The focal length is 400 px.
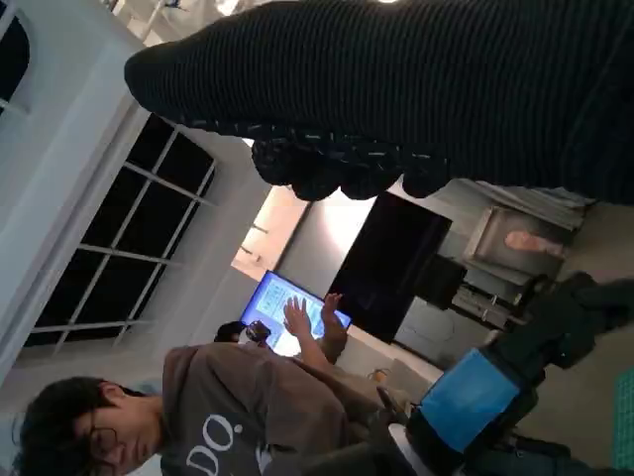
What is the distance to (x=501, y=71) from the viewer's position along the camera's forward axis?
65 mm

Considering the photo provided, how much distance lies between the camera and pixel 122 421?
0.706m

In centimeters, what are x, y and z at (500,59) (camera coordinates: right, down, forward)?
(3.0, -2.9, 6.5)

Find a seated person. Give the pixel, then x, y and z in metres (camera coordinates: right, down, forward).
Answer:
(228, 407), at (-0.157, 0.304, 0.710)

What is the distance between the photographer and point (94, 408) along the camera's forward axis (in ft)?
2.289

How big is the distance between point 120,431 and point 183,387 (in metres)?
0.123

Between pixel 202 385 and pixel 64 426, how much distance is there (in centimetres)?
22.4

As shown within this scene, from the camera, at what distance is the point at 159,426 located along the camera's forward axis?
76.1 cm

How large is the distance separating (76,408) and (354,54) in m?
0.808

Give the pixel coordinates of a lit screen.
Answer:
[272,296]

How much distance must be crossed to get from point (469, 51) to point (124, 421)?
82.4cm

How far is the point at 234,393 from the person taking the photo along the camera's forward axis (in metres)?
0.715

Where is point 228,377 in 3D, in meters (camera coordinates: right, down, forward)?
(-0.161, 0.258, 0.731)

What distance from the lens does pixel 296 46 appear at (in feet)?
0.248

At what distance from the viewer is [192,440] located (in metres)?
0.732

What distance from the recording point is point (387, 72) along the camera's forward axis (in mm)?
71
